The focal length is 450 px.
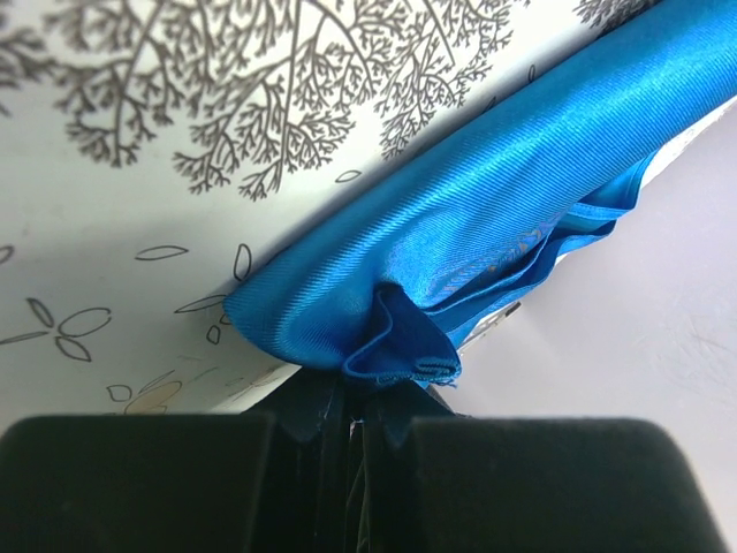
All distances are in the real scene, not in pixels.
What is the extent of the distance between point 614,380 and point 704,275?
0.182m

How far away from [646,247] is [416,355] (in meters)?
0.583

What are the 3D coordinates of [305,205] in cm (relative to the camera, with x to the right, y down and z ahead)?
(-0.9, -1.3, 7.7)

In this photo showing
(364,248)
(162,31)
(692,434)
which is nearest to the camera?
(162,31)

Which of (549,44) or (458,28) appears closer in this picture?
(458,28)

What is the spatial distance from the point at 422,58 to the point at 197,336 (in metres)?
0.064

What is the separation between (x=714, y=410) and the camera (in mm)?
558

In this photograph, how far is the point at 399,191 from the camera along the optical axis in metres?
0.085

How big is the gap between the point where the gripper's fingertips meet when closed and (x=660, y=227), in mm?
554

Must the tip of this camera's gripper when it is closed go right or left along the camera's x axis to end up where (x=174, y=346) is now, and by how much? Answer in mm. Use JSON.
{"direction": "left", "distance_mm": 34}

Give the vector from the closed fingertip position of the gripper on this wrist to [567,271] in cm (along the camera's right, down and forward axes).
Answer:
(29.5, -3.1, 48.7)

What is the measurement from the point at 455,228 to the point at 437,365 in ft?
0.103

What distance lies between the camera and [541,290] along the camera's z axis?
2.188ft

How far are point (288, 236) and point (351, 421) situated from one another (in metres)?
0.041

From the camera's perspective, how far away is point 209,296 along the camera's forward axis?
80 millimetres

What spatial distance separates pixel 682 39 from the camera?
89mm

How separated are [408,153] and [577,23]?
0.141ft

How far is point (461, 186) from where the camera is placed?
0.285 feet

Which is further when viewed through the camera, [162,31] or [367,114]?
[367,114]

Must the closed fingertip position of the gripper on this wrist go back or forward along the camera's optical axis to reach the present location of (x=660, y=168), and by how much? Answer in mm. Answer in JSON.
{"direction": "forward", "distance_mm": 321}

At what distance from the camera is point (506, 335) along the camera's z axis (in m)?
0.725

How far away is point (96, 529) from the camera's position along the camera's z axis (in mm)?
28

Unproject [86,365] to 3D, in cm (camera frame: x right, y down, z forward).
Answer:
(-4.4, 1.4, 7.2)

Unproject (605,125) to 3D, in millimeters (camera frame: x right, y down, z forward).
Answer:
(50, -32, 91)

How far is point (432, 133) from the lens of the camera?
85mm

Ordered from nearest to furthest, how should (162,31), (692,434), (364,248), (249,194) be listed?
1. (162,31)
2. (249,194)
3. (364,248)
4. (692,434)

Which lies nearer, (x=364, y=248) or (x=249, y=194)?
(x=249, y=194)
